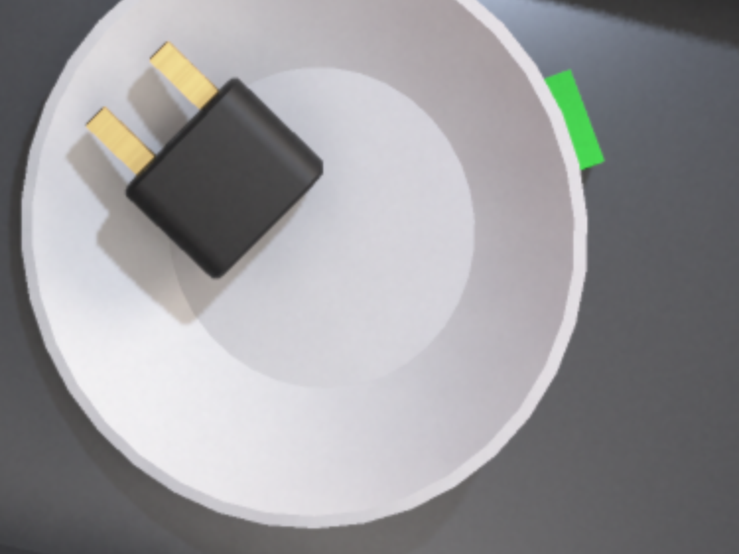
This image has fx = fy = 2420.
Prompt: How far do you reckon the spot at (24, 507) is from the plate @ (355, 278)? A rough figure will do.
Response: 10 centimeters

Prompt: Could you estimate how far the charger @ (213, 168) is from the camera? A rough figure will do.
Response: 57 centimeters

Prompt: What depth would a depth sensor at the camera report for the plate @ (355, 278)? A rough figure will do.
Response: 59 centimeters

